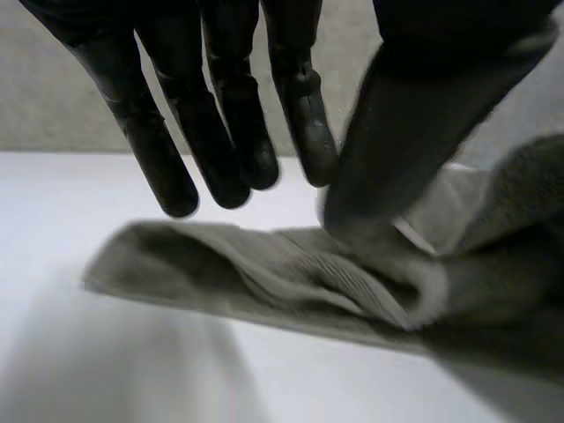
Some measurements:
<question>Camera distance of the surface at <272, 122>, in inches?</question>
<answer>Roughly 28.0 inches.</answer>
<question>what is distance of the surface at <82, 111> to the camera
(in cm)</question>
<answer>Roughly 57.1 centimeters.</answer>
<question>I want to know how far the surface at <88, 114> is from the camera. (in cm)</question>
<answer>Roughly 57.6 centimeters.</answer>
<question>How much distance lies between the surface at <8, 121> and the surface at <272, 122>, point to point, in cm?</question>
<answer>Roughly 44.6 centimeters.</answer>
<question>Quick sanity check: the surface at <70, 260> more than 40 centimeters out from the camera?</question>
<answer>No.</answer>
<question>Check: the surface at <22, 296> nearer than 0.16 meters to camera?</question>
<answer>No.</answer>
